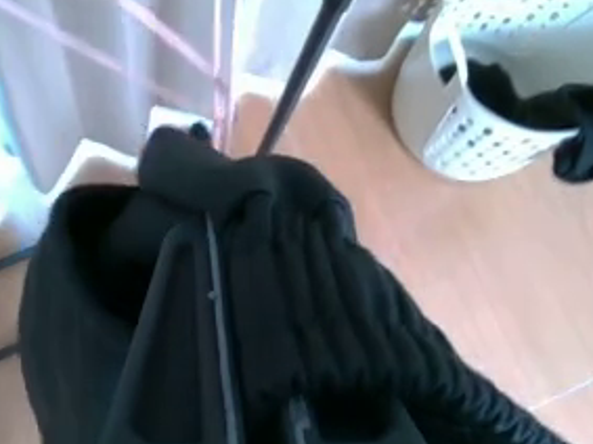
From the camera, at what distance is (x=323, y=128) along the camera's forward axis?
1.491m

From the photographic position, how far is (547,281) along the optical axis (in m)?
1.501

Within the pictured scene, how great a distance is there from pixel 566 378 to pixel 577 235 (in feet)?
0.988

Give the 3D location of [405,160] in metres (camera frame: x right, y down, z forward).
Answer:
(0.219, -0.128, 1.510)

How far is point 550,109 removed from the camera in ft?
4.338

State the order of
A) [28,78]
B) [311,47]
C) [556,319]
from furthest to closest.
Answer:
[556,319] > [28,78] > [311,47]

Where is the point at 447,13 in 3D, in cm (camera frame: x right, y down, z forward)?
(23.5, -33.5, 118.5)

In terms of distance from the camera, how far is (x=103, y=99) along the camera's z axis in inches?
44.26

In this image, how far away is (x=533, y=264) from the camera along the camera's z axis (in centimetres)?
150.5

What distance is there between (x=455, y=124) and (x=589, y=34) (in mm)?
355

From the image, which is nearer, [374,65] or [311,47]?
[311,47]

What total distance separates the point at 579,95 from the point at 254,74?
0.596 meters

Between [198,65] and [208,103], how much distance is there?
14.6 centimetres

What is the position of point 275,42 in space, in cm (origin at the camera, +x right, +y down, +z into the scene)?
(-4.5, -33.5, 132.1)

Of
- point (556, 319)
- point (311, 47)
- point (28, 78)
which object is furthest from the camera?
point (556, 319)

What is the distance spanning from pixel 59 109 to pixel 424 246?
775 mm

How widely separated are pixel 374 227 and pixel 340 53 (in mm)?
374

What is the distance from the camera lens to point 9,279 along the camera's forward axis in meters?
1.254

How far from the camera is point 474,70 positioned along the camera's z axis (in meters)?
1.607

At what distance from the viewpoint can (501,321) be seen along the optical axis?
4.769ft

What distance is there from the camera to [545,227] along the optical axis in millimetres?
1537

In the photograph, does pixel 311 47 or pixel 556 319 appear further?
pixel 556 319

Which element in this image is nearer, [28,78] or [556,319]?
[28,78]
